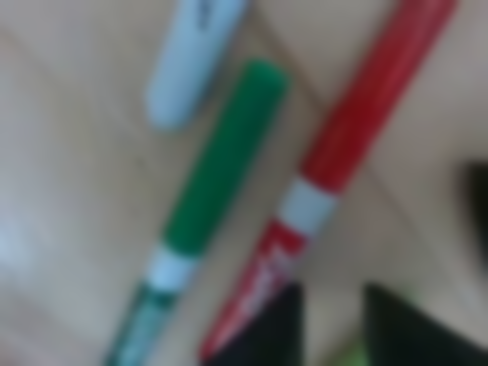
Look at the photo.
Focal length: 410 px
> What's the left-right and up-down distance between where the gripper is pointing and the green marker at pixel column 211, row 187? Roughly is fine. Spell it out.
three centimetres to the left; three centimetres up
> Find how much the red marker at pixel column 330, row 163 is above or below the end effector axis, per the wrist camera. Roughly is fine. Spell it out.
four centimetres up
